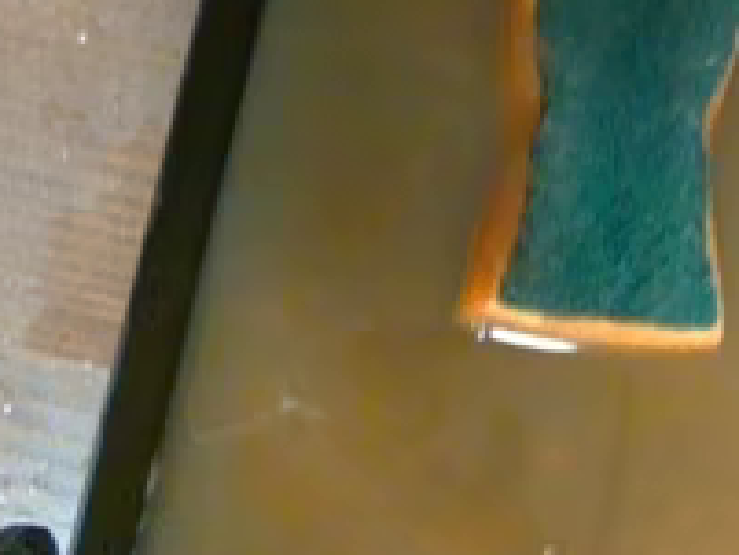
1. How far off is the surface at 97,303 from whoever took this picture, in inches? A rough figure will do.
I'd estimate 11 inches.
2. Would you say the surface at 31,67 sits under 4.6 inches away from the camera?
No.
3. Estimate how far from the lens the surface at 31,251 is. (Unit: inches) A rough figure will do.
Around 11 inches.
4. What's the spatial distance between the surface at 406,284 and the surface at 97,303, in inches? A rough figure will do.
Straight line: 3 inches.
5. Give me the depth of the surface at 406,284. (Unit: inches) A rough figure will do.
It's 11 inches away.
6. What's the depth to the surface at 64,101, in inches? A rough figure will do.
Estimated at 11 inches.
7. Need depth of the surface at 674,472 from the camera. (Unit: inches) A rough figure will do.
11 inches, roughly.
